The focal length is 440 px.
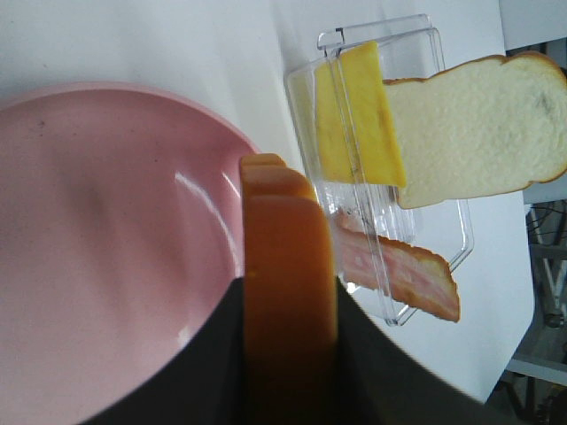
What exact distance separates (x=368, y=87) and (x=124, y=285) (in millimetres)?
164

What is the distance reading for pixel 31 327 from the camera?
18.5 centimetres

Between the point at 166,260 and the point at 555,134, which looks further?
the point at 555,134

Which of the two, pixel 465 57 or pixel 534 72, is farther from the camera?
pixel 465 57

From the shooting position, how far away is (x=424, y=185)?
359 millimetres

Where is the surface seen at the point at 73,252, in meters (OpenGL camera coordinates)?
(-0.093, -0.027, -0.197)

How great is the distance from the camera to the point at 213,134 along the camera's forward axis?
0.225 meters

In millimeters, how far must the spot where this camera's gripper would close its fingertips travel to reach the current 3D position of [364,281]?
194

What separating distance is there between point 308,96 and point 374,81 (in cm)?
7.0

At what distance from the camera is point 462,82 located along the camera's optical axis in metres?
0.324

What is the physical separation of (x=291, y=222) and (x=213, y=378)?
1.28 inches

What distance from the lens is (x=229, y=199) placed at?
0.816 ft

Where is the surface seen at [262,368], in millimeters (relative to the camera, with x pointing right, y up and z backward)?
(-4, -32, -80)

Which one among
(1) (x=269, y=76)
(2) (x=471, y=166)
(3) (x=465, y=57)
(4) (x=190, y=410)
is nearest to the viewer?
(4) (x=190, y=410)

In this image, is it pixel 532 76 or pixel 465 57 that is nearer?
pixel 532 76

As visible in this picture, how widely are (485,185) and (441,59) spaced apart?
104 mm

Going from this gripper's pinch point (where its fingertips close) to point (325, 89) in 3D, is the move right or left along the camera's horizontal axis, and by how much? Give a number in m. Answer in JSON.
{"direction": "right", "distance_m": 0.028}

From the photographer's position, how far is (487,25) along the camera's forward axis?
1.751 ft

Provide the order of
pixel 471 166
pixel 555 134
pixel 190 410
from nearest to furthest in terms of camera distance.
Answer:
pixel 190 410 < pixel 555 134 < pixel 471 166

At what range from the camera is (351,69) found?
0.816ft

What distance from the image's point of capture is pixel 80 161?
0.653 ft

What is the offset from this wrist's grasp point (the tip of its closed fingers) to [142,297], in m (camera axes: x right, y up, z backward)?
(-0.069, -0.021, -0.098)

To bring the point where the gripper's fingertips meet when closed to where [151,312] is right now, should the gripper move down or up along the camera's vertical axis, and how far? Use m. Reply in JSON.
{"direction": "down", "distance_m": 0.028}

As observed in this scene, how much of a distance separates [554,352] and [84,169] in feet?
13.444

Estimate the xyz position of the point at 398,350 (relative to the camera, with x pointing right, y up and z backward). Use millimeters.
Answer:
(21, -29, -81)

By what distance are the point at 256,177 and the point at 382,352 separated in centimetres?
5.3

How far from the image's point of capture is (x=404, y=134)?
1.160 ft
